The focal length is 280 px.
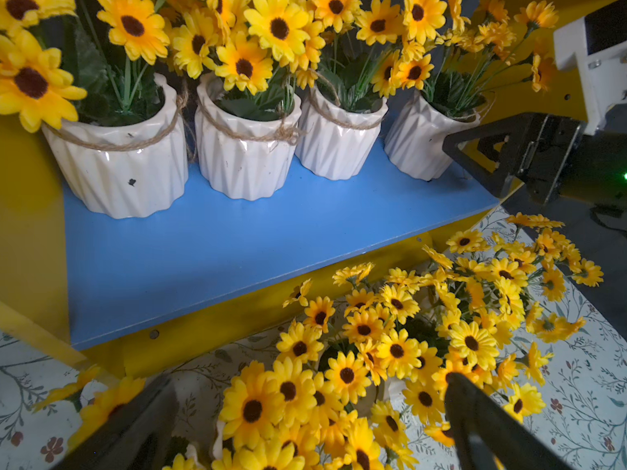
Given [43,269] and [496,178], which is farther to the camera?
[496,178]

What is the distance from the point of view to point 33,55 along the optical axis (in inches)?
4.52

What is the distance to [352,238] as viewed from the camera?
0.279 meters

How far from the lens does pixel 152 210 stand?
0.228 m

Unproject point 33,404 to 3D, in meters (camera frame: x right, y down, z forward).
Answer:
(-0.263, 0.149, 0.256)

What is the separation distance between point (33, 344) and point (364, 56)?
0.313 metres

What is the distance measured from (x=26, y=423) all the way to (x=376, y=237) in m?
0.365

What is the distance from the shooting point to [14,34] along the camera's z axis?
110 millimetres

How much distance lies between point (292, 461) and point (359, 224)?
7.77 inches

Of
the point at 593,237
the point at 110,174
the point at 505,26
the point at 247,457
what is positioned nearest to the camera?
the point at 247,457

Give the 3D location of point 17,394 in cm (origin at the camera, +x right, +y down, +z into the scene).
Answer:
(-27.9, 14.0, 25.6)

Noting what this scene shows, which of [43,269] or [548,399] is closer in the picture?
[43,269]

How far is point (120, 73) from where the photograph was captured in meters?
0.183

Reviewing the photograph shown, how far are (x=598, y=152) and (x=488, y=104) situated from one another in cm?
14.3

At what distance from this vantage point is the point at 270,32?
6.40 inches

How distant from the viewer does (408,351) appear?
0.232 m

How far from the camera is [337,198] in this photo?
0.304 metres

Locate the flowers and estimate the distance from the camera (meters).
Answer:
[278, 25], 0.164 meters
